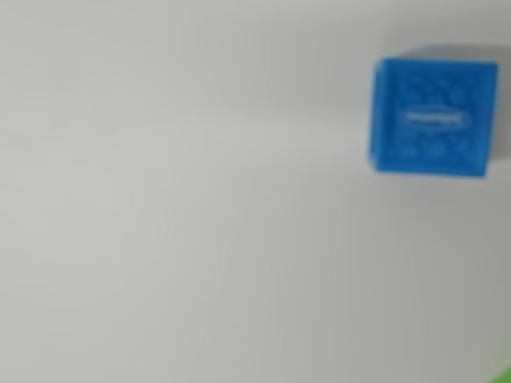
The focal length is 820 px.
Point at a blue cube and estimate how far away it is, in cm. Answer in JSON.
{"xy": [433, 104], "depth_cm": 39.2}
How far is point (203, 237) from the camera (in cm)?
46.1
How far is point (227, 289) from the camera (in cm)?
46.7
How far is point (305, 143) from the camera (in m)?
0.447
